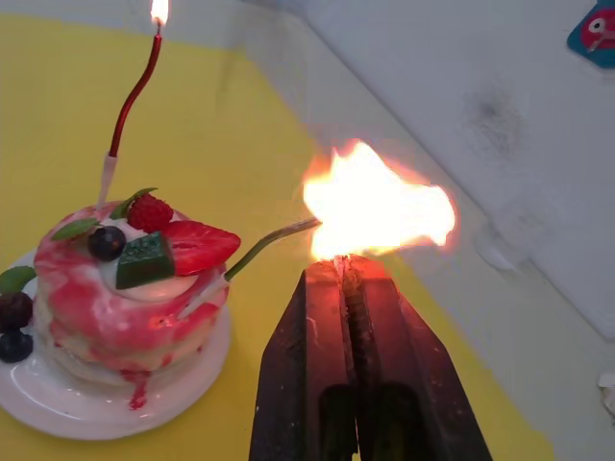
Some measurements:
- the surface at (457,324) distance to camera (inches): 14.7
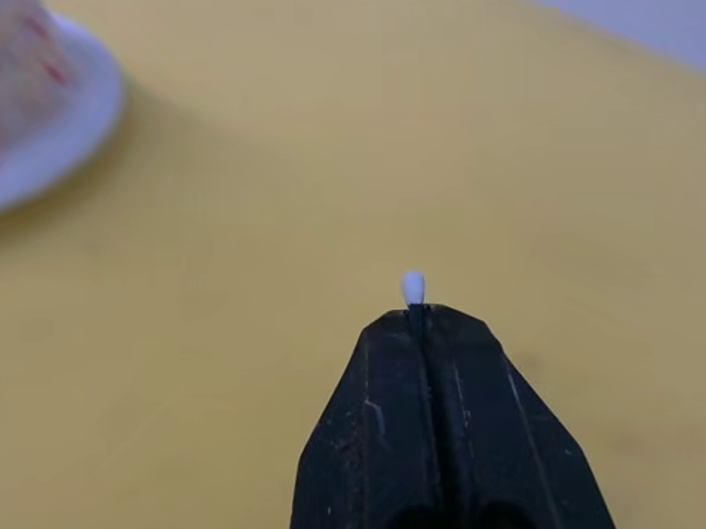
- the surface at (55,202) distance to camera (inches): 6.5
